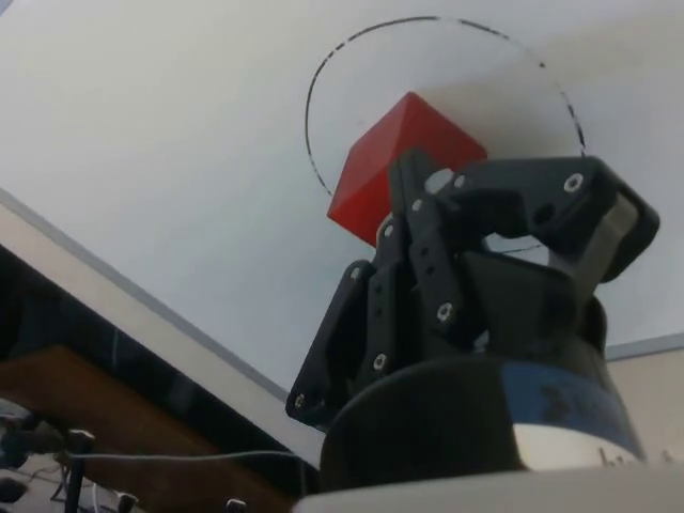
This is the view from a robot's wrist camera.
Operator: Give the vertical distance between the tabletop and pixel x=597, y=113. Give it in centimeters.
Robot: 0.0cm
